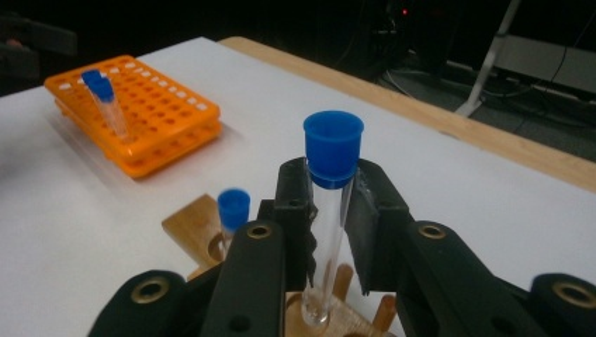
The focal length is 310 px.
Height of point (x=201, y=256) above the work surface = 86 millimetres
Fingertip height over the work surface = 157 millimetres
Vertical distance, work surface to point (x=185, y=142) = 22 millimetres
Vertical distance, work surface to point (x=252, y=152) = 0 millimetres
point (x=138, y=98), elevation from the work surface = 45 millimetres
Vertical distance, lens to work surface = 239 millimetres
